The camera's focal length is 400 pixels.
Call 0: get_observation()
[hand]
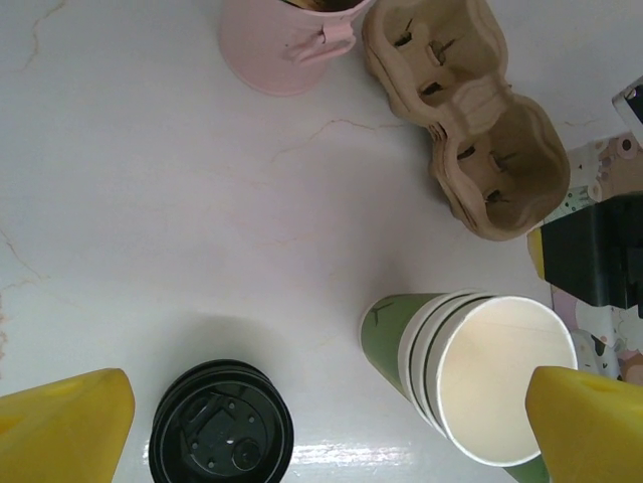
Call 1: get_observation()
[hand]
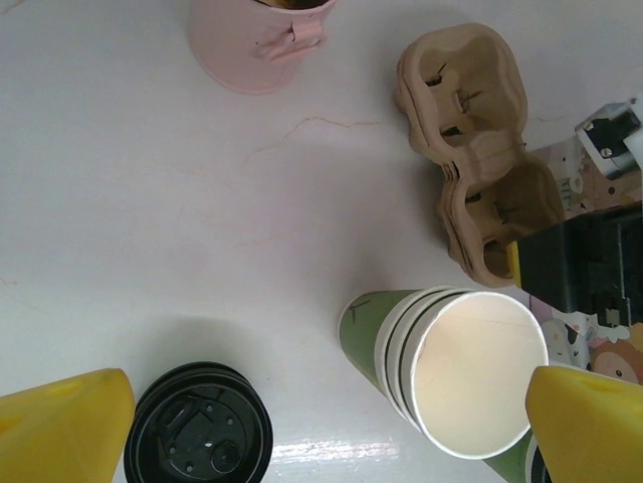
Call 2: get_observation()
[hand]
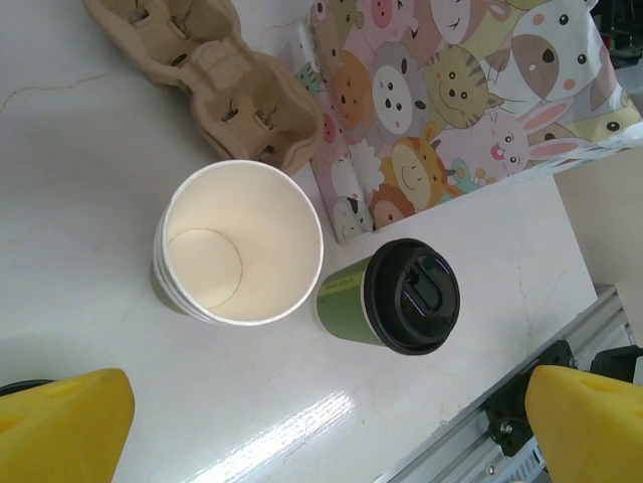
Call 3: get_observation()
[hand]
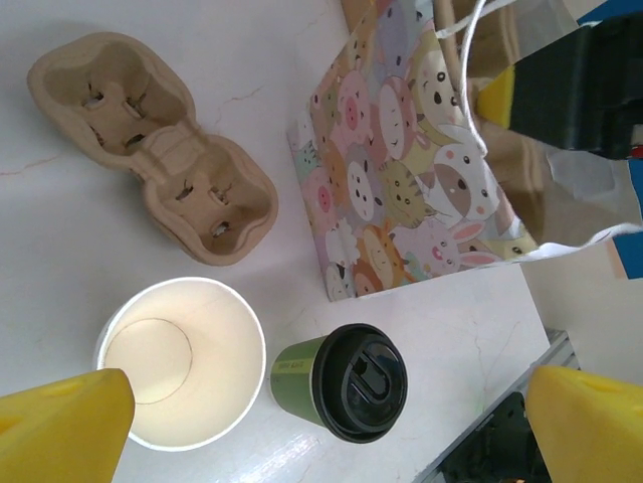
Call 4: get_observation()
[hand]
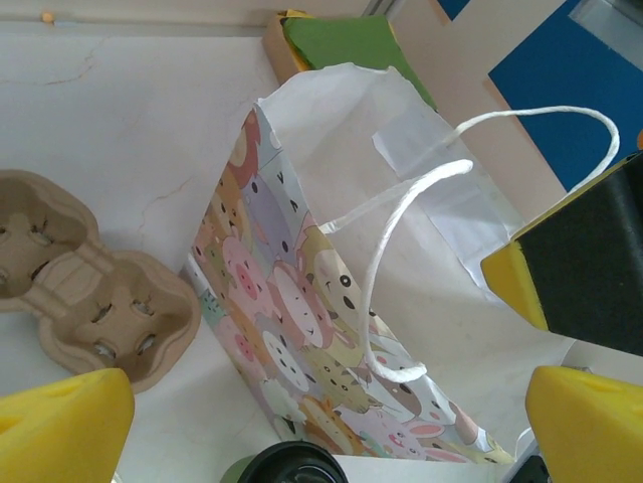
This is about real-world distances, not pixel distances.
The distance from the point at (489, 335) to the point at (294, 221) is 18.5 centimeters.
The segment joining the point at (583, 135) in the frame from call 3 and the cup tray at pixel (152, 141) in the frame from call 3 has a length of 29.7 centimeters.
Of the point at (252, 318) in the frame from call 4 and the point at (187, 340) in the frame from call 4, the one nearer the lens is the point at (252, 318) in the frame from call 4.
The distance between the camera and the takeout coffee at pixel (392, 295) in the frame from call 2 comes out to 27.4 centimeters.
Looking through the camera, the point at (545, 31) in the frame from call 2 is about 20.5 centimeters away.
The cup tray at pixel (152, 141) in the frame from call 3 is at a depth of 31.7 centimeters.
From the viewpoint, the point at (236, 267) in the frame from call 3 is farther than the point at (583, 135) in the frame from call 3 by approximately 18.7 centimeters.
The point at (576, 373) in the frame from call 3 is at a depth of 8.4 centimeters.
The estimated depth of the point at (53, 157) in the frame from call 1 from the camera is 27.2 centimeters.
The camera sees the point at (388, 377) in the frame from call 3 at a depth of 30.5 centimeters.
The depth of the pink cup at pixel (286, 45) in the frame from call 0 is 24.5 centimeters.
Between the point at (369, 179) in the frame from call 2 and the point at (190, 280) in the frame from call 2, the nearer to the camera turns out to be the point at (190, 280) in the frame from call 2.
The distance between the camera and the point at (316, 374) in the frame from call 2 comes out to 36.5 centimeters.
